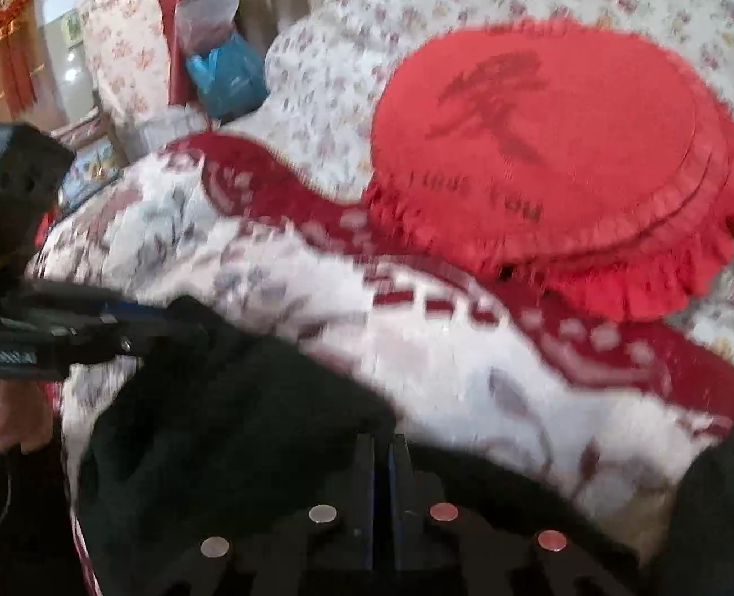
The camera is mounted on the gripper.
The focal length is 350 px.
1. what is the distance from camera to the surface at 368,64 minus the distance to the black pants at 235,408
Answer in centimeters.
About 33.7 cm.
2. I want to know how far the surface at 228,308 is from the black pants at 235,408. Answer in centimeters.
About 12.6 cm.
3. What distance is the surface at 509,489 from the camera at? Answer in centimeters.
About 10.4 cm.
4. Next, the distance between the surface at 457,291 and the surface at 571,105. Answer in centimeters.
About 17.1 cm.
